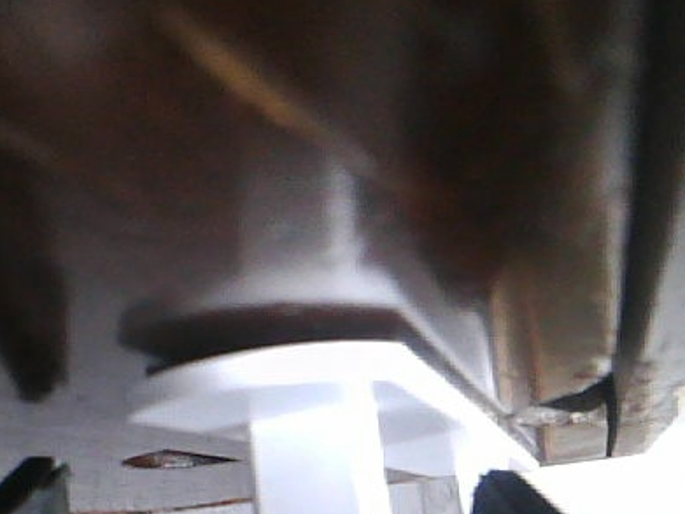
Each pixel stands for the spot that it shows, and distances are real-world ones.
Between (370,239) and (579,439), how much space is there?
202 millimetres

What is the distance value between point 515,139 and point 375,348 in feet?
0.116

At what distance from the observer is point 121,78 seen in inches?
1.56

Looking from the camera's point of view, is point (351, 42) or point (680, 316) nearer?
point (351, 42)

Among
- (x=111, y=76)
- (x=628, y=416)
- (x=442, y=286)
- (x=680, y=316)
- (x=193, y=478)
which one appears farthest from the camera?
(x=193, y=478)

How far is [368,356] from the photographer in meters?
0.081

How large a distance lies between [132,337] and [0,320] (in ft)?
0.044

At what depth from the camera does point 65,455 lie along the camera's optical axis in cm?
15.3

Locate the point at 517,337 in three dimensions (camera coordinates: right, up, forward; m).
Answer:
(0.020, -0.009, 0.099)

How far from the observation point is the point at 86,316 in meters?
0.073

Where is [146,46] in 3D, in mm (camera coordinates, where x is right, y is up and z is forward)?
(-9, 9, 38)

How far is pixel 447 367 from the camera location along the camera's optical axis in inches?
4.37

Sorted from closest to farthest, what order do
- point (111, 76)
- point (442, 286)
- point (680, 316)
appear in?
point (111, 76)
point (442, 286)
point (680, 316)

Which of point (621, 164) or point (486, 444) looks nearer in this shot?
point (621, 164)

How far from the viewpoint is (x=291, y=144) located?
0.047 meters

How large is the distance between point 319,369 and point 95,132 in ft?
0.140

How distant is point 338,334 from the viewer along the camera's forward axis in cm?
8.7

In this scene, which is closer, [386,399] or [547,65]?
[547,65]

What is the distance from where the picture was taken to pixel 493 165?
54 mm

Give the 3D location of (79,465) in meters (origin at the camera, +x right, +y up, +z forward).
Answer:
(-0.053, -0.042, 0.170)

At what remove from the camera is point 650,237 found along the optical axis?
0.230ft
